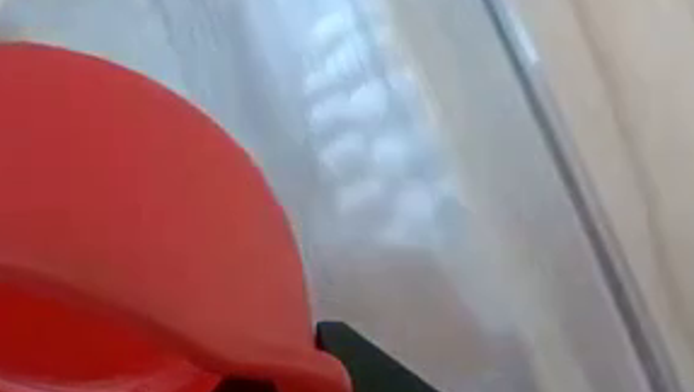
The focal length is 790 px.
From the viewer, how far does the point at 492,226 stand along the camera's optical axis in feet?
0.662

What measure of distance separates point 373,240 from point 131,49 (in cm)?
9.6

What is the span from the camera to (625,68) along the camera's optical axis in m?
0.200

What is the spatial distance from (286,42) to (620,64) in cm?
8.6

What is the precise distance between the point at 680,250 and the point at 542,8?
0.067 m

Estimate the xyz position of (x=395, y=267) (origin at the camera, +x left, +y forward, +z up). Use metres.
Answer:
(-0.012, 0.206, -0.019)

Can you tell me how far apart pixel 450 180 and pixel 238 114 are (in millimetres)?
63

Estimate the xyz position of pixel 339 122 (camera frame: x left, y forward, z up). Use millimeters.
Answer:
(3, 215, 20)

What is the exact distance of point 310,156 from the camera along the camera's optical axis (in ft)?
0.709

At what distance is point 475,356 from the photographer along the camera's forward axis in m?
0.197

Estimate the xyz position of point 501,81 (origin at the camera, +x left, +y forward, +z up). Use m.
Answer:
(-0.038, 0.207, 0.029)

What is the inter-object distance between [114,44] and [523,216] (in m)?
0.131

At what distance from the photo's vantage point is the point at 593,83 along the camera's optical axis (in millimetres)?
201

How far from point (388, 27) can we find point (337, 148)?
0.116ft

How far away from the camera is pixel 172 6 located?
234 millimetres

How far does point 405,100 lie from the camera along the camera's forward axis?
0.696ft

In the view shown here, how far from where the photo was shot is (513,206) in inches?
7.92

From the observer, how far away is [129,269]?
2.99 inches
